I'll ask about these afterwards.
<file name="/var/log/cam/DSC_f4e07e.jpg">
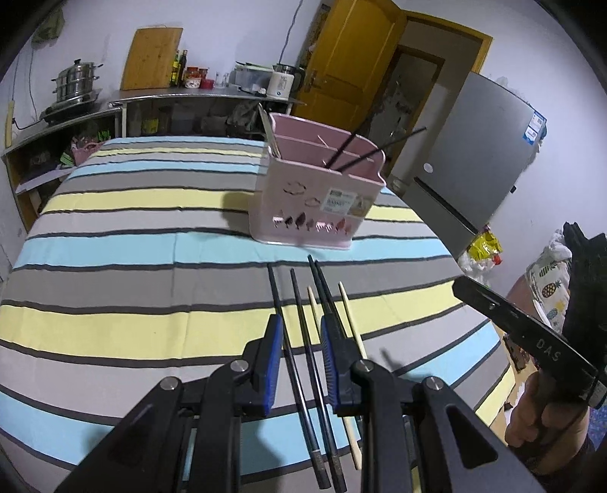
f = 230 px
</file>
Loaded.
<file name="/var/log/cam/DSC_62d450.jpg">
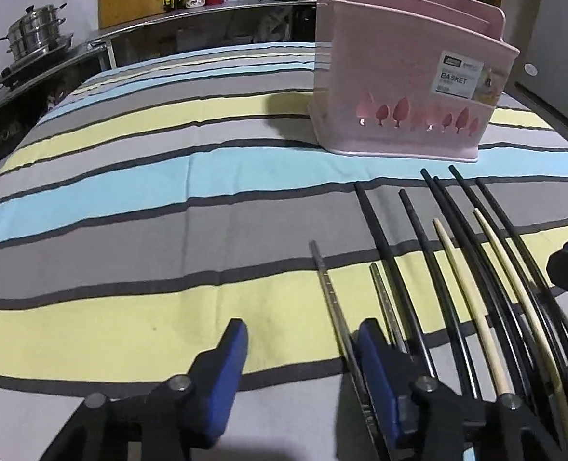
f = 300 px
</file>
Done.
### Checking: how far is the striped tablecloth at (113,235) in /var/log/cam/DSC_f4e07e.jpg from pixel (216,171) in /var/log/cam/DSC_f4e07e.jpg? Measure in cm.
Around 21.4 cm, point to point.

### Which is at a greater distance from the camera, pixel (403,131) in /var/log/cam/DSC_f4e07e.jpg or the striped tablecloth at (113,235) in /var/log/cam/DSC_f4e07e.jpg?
Pixel (403,131) in /var/log/cam/DSC_f4e07e.jpg is the farther one.

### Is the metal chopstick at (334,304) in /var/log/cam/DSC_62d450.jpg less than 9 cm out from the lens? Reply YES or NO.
NO

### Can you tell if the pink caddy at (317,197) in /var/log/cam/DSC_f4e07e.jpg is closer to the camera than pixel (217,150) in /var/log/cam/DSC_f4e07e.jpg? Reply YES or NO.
YES

